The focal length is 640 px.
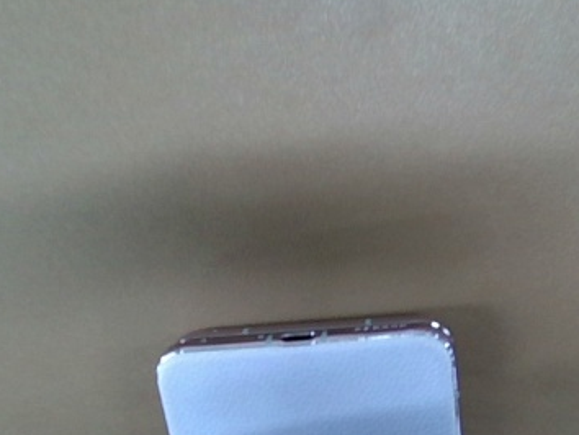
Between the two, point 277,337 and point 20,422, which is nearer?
point 277,337

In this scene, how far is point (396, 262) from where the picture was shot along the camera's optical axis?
157mm

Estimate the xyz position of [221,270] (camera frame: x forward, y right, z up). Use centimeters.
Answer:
(16.4, -1.7, -1.4)

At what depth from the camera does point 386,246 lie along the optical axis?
0.16 metres

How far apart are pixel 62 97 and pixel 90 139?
1.1cm

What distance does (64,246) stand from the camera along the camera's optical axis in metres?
0.17

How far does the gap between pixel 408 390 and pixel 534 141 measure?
0.07 meters

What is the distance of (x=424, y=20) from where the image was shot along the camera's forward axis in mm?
146

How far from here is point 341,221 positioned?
0.16m

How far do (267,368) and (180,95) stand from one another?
0.07m

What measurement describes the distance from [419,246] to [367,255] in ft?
0.04

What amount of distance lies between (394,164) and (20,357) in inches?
4.39

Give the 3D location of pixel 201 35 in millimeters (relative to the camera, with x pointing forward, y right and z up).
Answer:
(154, -19, 41)

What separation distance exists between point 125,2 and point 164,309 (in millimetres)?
74

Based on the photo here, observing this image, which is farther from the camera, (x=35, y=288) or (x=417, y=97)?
(x=35, y=288)

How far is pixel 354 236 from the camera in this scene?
0.517 ft

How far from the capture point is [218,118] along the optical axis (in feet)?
0.52

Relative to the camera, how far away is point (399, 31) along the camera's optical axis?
0.483ft

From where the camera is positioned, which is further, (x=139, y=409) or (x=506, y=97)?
(x=139, y=409)

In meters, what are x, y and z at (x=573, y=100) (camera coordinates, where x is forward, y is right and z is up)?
(0.144, 0.066, 0.028)

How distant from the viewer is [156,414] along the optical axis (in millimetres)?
175
